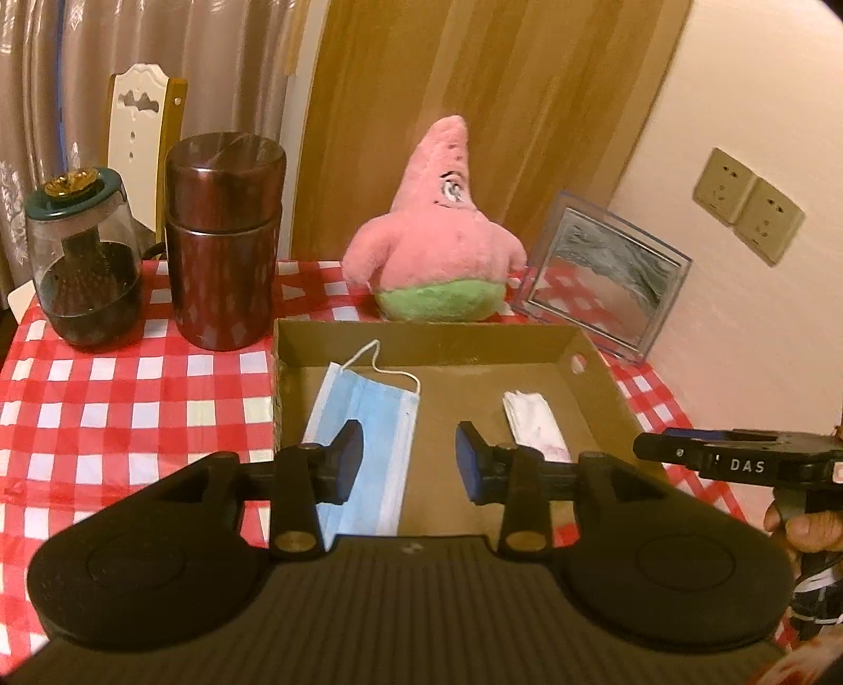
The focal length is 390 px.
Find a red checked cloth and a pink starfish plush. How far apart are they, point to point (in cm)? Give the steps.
Red checked cloth: pixel (92, 429), depth ≈ 25.7 cm
Pink starfish plush: pixel (434, 260), depth ≈ 38.6 cm
Offset across the image ≈ 34.5 cm
Depth offset = 38.6 − 25.7 = 12.9 cm
Total distance = √(offset across the image² + depth offset²) = √(34.5² + 12.9²) = 36.8 cm
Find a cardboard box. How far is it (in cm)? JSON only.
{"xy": [463, 364], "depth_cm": 42.9}
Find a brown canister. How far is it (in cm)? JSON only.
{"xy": [224, 179], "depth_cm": 26.3}
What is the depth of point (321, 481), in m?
0.091
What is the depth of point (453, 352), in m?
0.413
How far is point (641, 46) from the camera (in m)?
0.386
